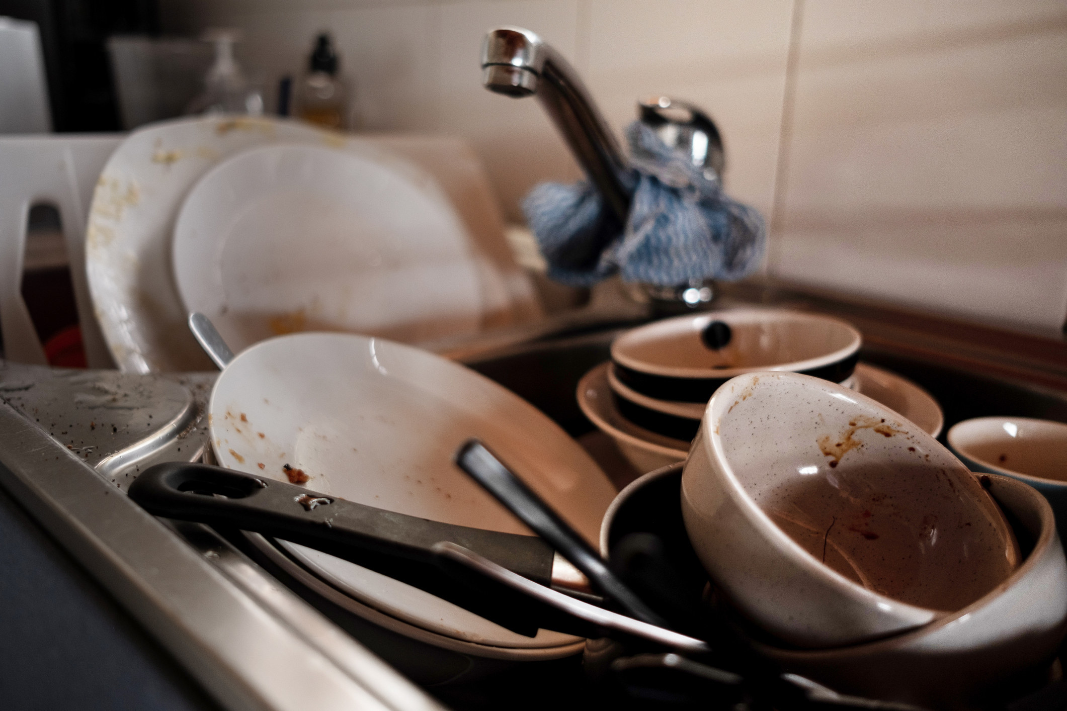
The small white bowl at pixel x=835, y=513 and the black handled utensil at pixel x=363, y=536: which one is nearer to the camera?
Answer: The black handled utensil
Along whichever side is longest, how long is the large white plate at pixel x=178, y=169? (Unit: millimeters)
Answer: ~273 mm
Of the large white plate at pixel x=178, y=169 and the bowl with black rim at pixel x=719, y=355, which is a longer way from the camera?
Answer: The large white plate
